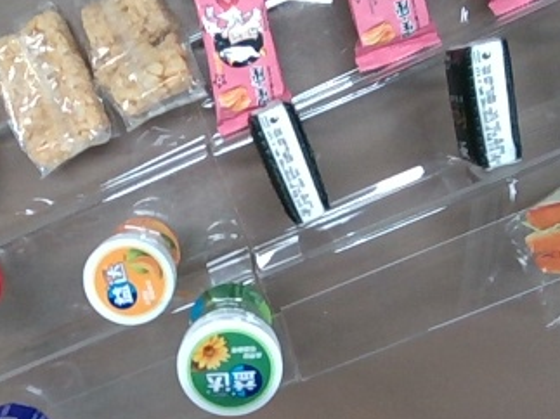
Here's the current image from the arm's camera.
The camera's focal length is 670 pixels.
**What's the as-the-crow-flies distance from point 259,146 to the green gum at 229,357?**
About 145 mm

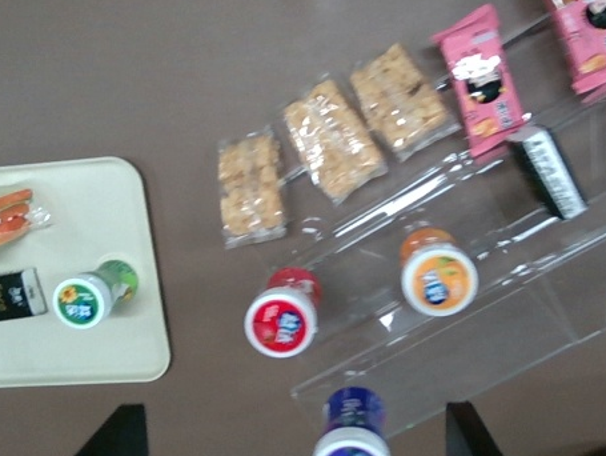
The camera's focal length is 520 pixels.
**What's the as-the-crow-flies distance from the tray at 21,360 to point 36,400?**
About 56 mm

